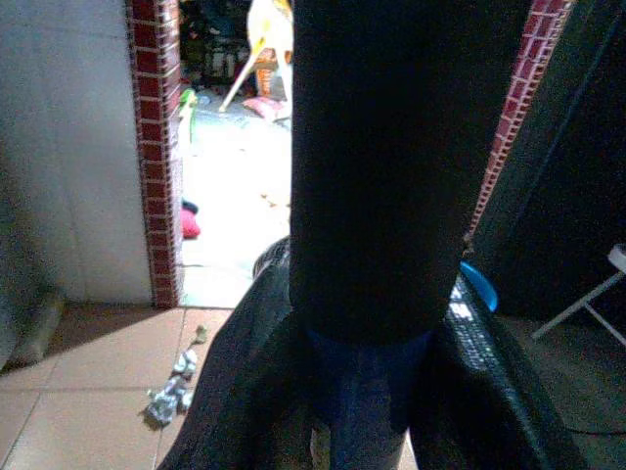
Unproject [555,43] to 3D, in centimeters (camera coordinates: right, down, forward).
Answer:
(58.2, -44.6, 95.9)

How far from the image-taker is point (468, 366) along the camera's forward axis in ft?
0.188

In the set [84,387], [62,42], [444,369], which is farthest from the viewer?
[84,387]

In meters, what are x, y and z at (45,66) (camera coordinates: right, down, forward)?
(-0.581, -0.352, 0.864)

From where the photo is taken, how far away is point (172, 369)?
1.068m

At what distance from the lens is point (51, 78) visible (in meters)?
0.878

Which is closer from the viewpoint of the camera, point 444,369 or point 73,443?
point 444,369

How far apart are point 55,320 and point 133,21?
2.728 feet

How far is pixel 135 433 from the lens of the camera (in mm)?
919

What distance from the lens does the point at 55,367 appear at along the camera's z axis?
3.376 feet

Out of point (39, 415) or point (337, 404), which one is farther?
point (39, 415)

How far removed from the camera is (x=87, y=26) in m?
0.827

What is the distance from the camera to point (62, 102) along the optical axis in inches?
35.66

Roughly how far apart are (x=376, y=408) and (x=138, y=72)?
98.0cm

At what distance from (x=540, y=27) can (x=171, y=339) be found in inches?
50.80

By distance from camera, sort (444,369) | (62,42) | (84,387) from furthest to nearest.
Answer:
(84,387) > (62,42) > (444,369)

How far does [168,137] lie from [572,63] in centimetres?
101.0

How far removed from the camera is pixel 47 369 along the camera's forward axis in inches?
40.19

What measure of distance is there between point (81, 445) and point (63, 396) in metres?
0.146

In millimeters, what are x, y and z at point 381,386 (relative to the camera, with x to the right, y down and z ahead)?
(11, 25, 63)

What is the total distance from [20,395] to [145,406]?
29.6 cm

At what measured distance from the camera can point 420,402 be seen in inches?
2.61
